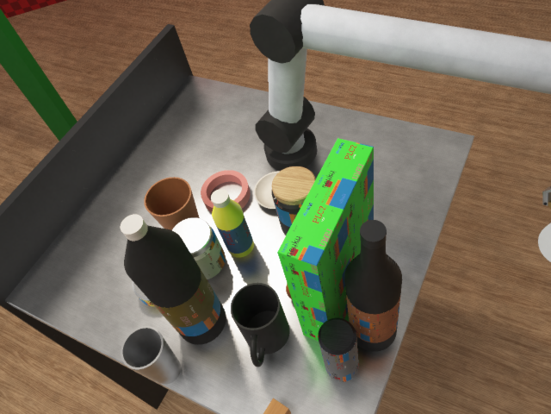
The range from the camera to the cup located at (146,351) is 31 in.
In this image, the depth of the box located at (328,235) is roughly 23 in.
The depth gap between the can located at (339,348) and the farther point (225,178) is 15 in.
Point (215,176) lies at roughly 40 in from the camera.
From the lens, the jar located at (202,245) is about 33 in away.
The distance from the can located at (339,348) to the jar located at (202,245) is 12 in.
